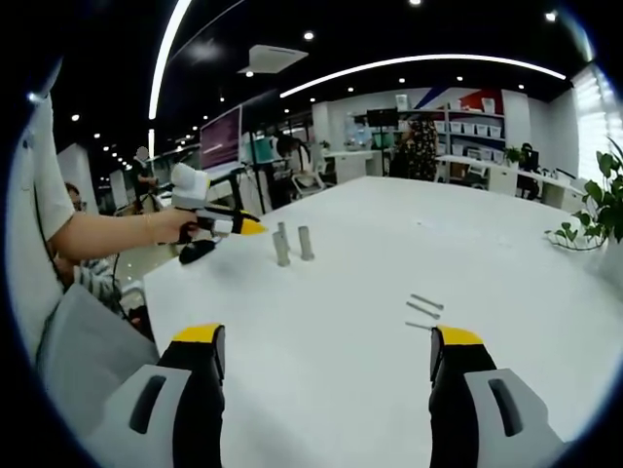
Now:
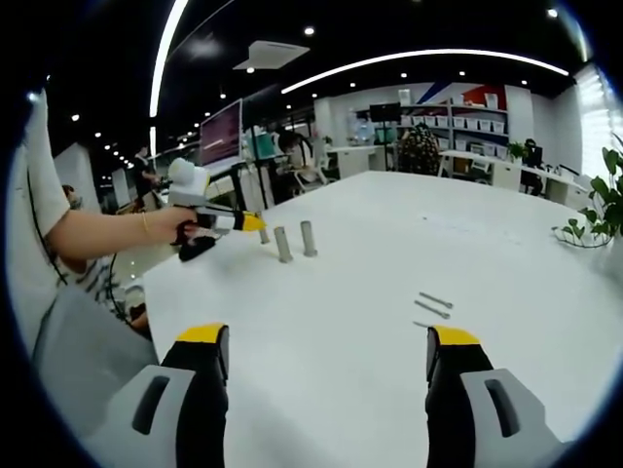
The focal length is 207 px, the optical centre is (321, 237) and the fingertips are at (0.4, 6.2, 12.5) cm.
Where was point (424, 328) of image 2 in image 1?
[423, 329]
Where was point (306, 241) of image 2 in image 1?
[303, 245]
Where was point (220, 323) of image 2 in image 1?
[216, 323]
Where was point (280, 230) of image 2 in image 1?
[278, 235]
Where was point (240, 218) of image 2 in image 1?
[239, 222]
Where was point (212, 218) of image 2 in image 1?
[211, 222]
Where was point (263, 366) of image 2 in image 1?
[259, 365]
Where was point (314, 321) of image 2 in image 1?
[311, 321]
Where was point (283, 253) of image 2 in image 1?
[281, 256]
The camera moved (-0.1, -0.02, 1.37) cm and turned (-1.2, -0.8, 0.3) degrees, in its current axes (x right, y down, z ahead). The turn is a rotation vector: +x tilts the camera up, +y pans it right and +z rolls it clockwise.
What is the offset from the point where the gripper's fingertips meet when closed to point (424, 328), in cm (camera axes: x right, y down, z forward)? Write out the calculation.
Same point in image 1: (423, 329)
Lens distortion: too large to triangulate
Depth ≈ 20.4 cm
Right of the camera ≈ 12.1 cm
Down from the camera ≈ 10.6 cm
Offset = (right, down, depth) - fingertips = (12.1, 10.6, 20.4) - (0.4, 6.2, 12.5) = (11.7, 4.4, 7.9) cm
Would the fingertips close on that exact spot? no
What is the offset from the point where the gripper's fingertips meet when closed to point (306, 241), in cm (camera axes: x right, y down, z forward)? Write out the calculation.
Same point in image 1: (303, 245)
Lens distortion: small
Without the rotation = (303, 245) rotated by (1.2, 0.8, -0.3) degrees = (306, 241)
Parallax in x = 306 - 306 = 0 px, too small to triangulate
Depth ≈ 37.5 cm
Right of the camera = (x - centre x) * depth / focal length = (306 - 321) * 37.5 / 207 = -2.7 cm
Down from the camera = (y - centre y) * depth / focal length = (241 - 237) * 37.5 / 207 = 0.7 cm
Offset = (right, down, depth) - fingertips = (-2.7, 0.7, 37.5) - (0.4, 6.2, 12.5) = (-3.1, -5.5, 25.0) cm
Would the fingertips close on that exact spot? no
